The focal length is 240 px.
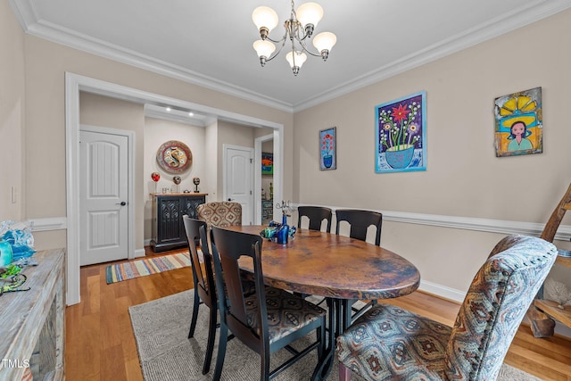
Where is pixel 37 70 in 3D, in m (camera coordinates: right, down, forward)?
(-2.18, -1.05, 2.13)

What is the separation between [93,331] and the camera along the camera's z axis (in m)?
1.89

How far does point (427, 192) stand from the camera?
2604 mm

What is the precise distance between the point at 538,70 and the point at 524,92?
0.17m

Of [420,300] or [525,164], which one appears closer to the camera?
[525,164]

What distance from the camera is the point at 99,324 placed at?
6.53 feet

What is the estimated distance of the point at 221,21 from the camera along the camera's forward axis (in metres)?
2.07

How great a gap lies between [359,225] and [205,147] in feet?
13.6

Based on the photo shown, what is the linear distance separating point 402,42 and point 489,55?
2.48 ft

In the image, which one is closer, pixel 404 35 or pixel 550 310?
pixel 550 310

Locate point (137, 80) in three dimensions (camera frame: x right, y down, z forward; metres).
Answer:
(-1.63, -1.21, 2.67)

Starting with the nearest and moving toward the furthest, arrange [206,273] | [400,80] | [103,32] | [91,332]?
1. [206,273]
2. [91,332]
3. [103,32]
4. [400,80]

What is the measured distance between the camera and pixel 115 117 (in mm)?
3656

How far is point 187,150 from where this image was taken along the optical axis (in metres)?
5.03

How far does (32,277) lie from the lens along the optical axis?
3.55ft

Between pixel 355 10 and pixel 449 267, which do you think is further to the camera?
pixel 449 267

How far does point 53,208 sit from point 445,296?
386 centimetres

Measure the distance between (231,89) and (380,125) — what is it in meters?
2.06

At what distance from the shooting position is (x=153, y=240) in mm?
4359

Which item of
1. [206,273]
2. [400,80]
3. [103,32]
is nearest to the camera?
[206,273]

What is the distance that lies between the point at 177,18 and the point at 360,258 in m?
2.37

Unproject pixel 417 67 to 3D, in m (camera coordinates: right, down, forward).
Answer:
(1.46, -1.35, 2.67)

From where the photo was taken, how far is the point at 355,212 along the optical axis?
84.8 inches
